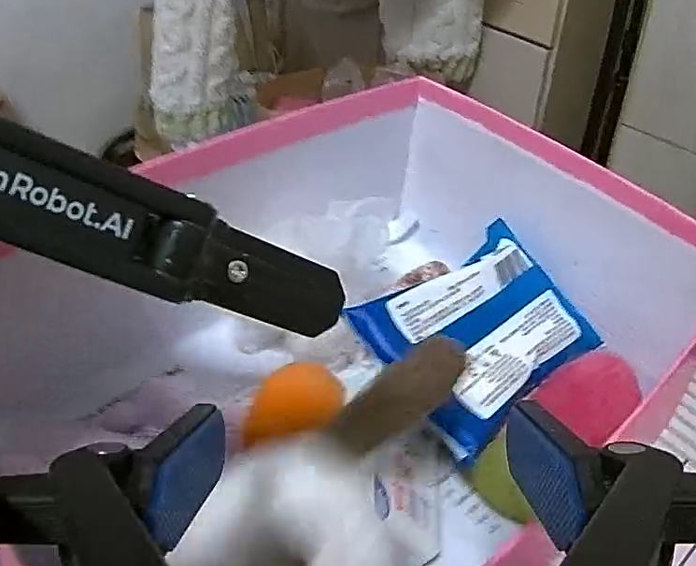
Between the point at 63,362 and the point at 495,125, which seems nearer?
the point at 63,362

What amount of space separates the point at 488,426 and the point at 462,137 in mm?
156

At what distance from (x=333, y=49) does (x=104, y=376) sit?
1.144m

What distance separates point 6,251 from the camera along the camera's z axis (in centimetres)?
23.5

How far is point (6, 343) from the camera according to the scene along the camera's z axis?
0.842ft

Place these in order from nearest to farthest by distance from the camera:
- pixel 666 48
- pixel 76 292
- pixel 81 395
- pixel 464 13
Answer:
pixel 76 292, pixel 81 395, pixel 666 48, pixel 464 13

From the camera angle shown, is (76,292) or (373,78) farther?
(373,78)

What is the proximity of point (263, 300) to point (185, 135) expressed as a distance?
0.831 meters

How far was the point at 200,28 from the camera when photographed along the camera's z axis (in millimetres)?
830

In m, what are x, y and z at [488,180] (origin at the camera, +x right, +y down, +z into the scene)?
(0.072, -0.053, 0.351)

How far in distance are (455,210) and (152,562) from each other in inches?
12.68

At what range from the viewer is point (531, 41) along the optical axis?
1083 millimetres

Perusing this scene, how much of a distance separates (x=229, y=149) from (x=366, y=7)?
3.426ft

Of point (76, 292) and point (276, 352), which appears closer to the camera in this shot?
point (76, 292)

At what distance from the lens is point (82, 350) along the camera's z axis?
290 mm

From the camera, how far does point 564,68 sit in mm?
1103

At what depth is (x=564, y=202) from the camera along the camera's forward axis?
1.048ft

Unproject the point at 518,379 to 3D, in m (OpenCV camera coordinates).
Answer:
(0.073, 0.041, 0.290)

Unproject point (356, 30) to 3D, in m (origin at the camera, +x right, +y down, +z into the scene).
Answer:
(0.015, -0.476, 1.260)

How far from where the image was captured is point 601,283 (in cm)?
31.9

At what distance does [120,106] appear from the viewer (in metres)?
1.435

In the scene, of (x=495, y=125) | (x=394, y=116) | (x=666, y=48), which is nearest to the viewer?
(x=495, y=125)

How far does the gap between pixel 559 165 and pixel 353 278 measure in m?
0.112
